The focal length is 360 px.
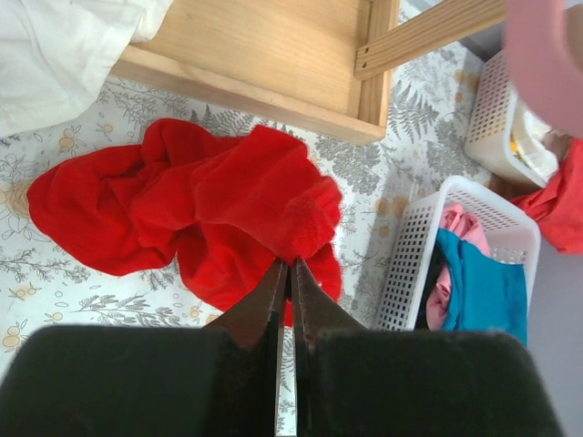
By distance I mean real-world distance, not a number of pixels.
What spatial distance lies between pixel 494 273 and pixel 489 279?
2.4cm

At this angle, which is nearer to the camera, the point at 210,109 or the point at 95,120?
the point at 95,120

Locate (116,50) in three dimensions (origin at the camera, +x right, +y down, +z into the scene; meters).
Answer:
(-0.166, -0.161, 0.325)

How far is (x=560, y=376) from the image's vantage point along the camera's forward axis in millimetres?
708

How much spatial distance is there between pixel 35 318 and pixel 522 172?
0.701m

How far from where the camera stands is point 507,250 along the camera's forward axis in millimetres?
621

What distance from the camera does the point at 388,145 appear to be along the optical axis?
56.9 centimetres

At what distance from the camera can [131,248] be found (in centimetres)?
36.6

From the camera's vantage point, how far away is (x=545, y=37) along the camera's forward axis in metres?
0.115

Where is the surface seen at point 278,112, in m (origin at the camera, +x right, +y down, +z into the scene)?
(-0.020, -0.138, 0.439)

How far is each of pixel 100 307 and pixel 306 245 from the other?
12.89 inches

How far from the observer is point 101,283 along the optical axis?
0.376 metres

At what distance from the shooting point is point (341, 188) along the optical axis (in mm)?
525

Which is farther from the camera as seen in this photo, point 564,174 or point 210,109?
point 564,174

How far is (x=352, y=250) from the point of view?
537mm

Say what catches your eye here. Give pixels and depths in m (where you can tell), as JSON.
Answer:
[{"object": "flowered tabletop", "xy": [56, 299], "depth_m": 0.357}, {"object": "white basket", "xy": [410, 246], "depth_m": 0.521}, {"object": "red t-shirt", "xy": [182, 196]}]

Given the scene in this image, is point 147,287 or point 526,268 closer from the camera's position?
point 147,287

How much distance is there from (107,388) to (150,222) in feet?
1.113
